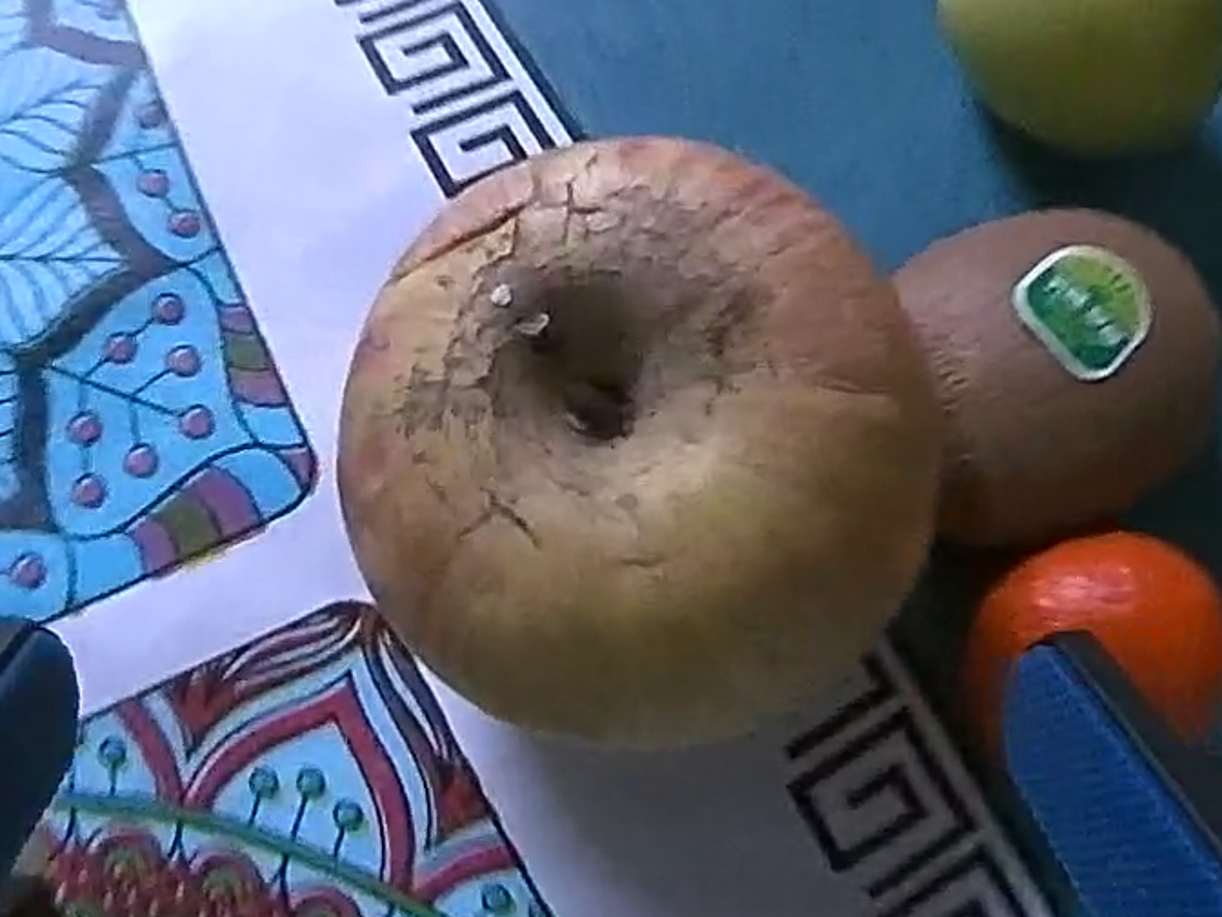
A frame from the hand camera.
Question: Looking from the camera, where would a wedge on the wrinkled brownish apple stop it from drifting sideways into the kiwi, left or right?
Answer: Right

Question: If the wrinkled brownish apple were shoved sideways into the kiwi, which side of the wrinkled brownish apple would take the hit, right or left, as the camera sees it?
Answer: Right

